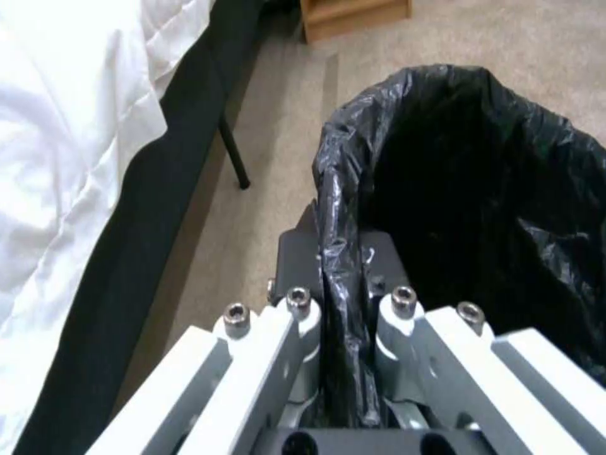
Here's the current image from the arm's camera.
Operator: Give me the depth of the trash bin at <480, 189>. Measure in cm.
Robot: 19.0 cm
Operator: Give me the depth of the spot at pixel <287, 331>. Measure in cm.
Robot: 7.8 cm
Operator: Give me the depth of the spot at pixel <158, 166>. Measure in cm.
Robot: 43.1 cm
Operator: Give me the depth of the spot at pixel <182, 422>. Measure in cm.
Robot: 6.6 cm
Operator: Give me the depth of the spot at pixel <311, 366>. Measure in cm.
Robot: 8.9 cm
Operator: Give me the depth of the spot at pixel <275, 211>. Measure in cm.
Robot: 74.0 cm
